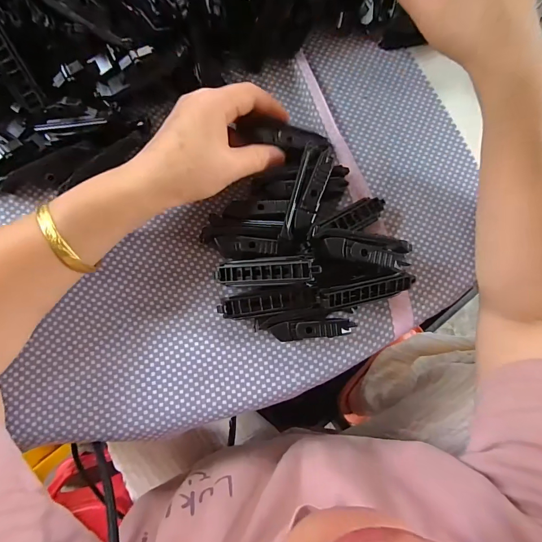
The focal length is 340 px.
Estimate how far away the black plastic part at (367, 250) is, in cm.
24.5
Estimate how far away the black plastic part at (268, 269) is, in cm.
25.2
